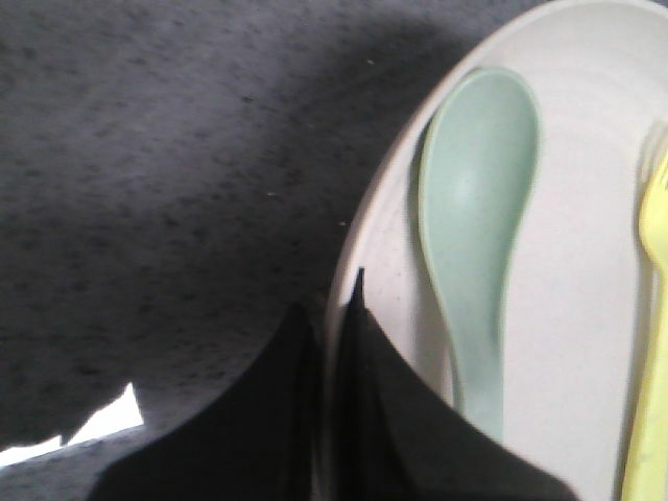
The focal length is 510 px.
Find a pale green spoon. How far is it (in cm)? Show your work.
Position in the image: (475, 219)
Endpoints: (451, 365), (490, 69)
Apparent size = √((490 - 451)² + (365 - 69)²) = 299 px
True size ≈ 9.2 cm
Distance from the camera = focal length × true size / apparent size = 510 × 9.2 / 299 = 15.7 cm
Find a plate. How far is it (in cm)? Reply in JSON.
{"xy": [585, 271], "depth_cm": 19.3}
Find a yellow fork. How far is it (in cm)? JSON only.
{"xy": [652, 314], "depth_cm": 21.5}
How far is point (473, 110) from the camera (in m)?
0.153
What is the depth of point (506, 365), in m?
0.177
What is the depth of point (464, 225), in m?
0.162
